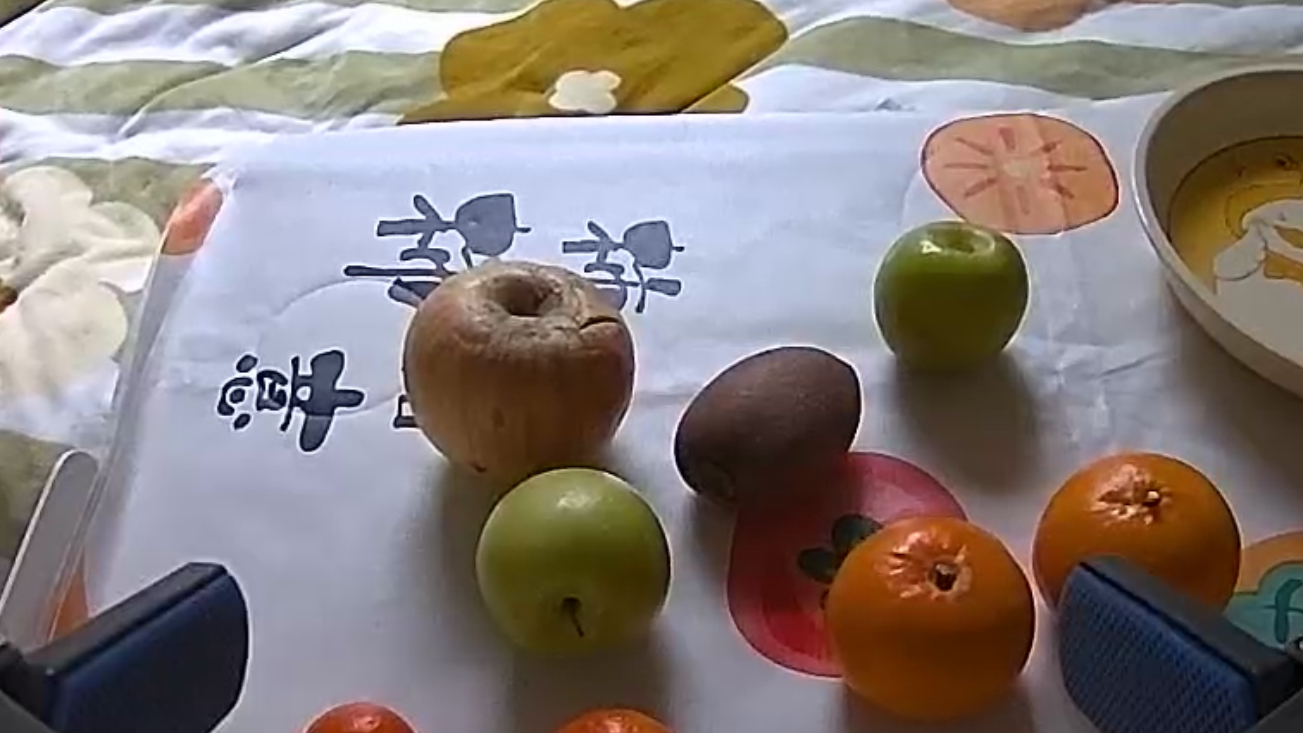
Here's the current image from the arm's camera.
If you cropped rows off the top of the photo one at a time, which of the green apple at (x=576, y=545) or the wrinkled brown apple at (x=519, y=366) would disappear first?
Answer: The wrinkled brown apple.
Splitting the picture with one vertical line so the kiwi at (x=778, y=413) and the wrinkled brown apple at (x=519, y=366) land on different sides, which side gets the kiwi at (x=778, y=413): right or left?
Answer: Right.
Would shifting the wrinkled brown apple at (x=519, y=366) a little to the left in the picture bring it closer to the kiwi at (x=778, y=413) there?
Answer: No.
